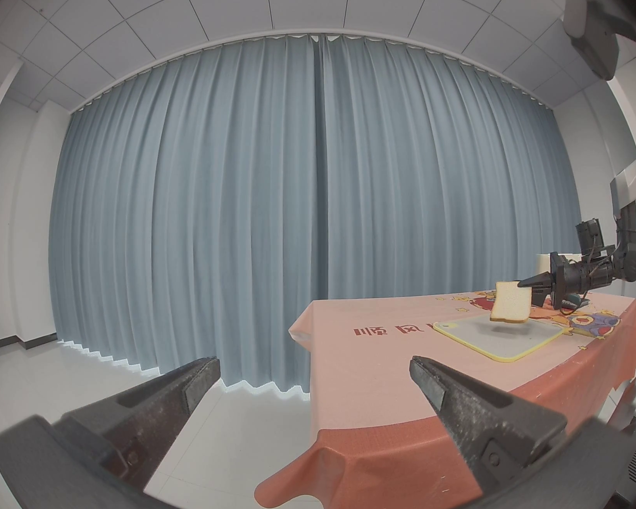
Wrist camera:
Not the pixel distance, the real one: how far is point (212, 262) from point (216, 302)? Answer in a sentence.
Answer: Between point (212, 262) and point (216, 302), the distance is 258 mm.
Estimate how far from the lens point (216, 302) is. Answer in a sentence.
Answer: The camera depth at point (216, 302) is 1173 mm.
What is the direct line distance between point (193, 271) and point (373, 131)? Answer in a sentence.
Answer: The segment joining point (193, 271) and point (373, 131) has a length of 1511 mm.
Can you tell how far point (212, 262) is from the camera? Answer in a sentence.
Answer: Seen from the camera, point (212, 262) lies at a depth of 1182 mm.
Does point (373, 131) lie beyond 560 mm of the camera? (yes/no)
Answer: yes
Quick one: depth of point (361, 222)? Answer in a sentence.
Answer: The camera is separated from point (361, 222) by 1198 mm.
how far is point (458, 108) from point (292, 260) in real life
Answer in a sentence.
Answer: In the real scene, point (292, 260) and point (458, 108) are separated by 1824 mm, point to point.
